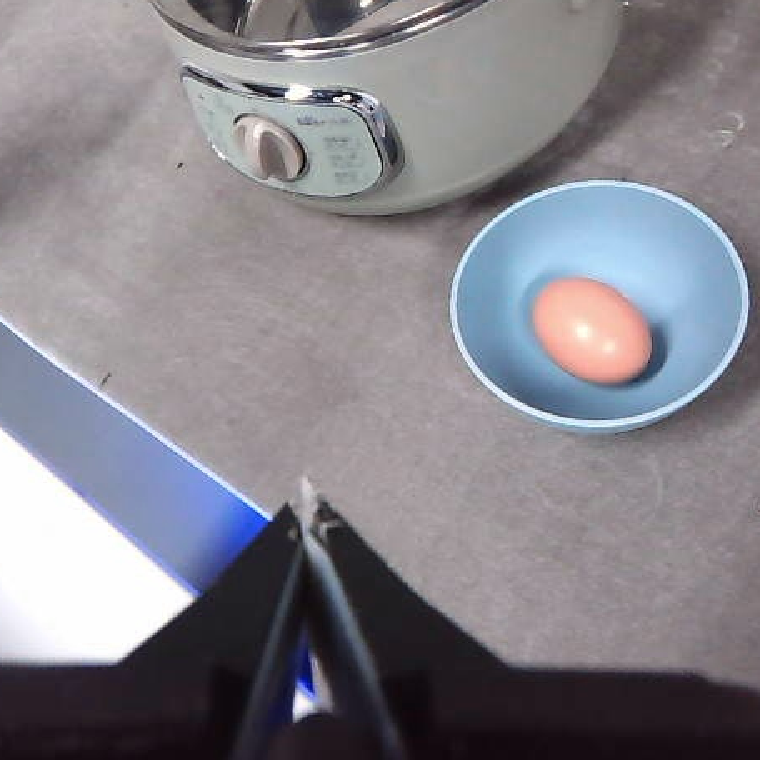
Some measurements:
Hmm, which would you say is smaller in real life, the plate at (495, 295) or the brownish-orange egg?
brownish-orange egg
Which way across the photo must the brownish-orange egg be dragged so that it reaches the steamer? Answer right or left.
left
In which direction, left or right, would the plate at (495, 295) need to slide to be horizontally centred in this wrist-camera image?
left
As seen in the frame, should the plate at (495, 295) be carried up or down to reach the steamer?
up
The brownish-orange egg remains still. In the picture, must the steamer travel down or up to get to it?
down
